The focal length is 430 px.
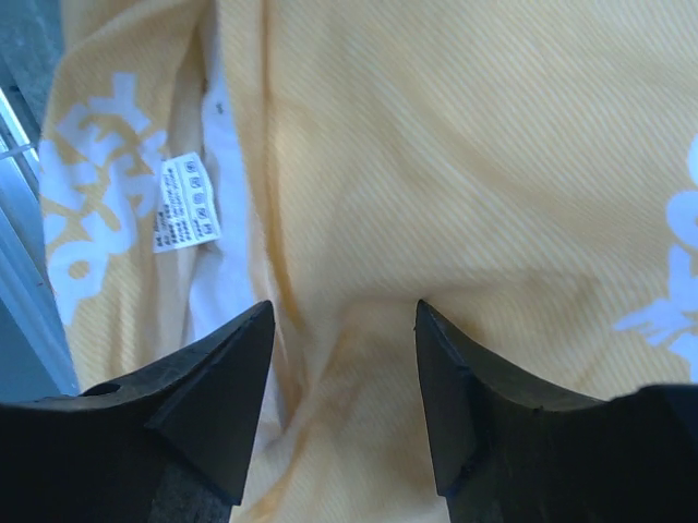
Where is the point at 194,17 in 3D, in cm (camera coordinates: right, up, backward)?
(-6.6, 9.9, -17.3)

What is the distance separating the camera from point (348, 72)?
0.15 m

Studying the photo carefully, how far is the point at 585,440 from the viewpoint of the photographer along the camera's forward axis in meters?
0.04

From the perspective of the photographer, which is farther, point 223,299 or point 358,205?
point 223,299

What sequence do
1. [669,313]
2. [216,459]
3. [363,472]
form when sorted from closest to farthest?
1. [216,459]
2. [669,313]
3. [363,472]

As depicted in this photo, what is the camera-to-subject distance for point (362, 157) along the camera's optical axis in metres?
0.15

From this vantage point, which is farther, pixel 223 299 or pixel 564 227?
pixel 223 299

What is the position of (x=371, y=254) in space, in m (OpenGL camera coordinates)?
(0.005, 0.002, -0.147)

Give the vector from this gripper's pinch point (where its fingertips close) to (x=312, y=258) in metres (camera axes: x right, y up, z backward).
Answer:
(-0.011, 0.019, -0.007)

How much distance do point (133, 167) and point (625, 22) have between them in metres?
0.19

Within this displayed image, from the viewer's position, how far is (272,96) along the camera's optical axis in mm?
159

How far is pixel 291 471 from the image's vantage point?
175 millimetres

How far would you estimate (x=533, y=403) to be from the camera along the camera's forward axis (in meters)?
0.07

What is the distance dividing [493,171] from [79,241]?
0.17 metres

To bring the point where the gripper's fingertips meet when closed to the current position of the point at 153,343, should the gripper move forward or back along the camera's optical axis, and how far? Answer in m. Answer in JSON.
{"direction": "forward", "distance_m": 0.036}

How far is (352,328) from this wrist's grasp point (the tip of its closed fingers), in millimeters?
13

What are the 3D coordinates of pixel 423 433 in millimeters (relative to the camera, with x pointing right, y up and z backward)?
(24, -65, -159)

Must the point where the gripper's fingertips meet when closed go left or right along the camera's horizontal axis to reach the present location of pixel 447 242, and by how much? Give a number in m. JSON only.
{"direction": "right", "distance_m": 0.035}

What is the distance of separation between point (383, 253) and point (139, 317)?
0.11 metres

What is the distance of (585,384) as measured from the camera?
0.449 ft

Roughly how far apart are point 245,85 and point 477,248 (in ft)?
0.33

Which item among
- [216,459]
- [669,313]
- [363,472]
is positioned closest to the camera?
[216,459]

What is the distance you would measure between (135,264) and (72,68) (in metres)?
0.08

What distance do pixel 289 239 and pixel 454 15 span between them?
0.10 m

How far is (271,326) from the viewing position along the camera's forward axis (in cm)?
14.3

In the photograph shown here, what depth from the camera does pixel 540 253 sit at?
0.14 meters

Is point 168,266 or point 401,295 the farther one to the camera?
point 168,266
